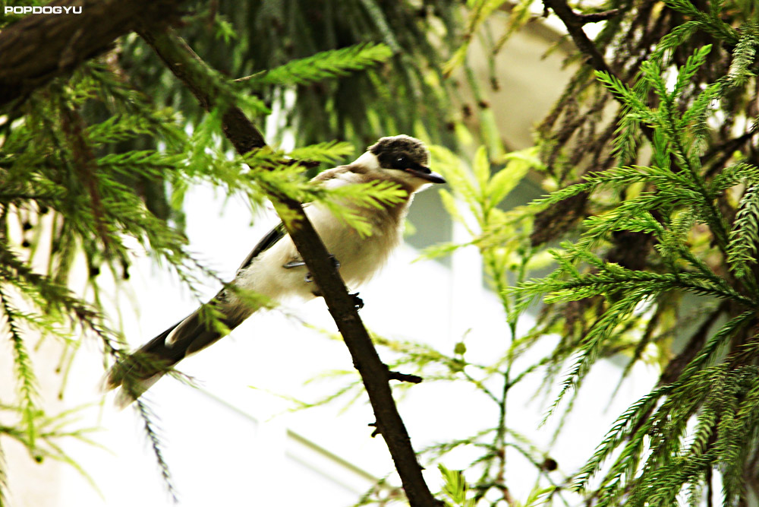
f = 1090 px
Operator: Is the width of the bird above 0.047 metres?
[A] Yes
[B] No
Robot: [A] Yes
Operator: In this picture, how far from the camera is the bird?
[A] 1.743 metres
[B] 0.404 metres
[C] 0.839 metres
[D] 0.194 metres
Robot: [C] 0.839 metres
